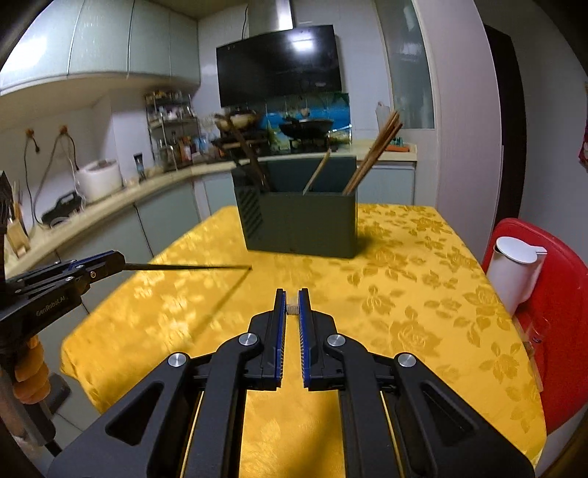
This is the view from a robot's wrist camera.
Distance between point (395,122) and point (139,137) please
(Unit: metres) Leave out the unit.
1.508
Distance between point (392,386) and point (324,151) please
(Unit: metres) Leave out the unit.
1.163
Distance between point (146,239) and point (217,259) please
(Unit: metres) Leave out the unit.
0.689
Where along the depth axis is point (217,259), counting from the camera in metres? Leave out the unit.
0.422
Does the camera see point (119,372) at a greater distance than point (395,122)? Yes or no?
no
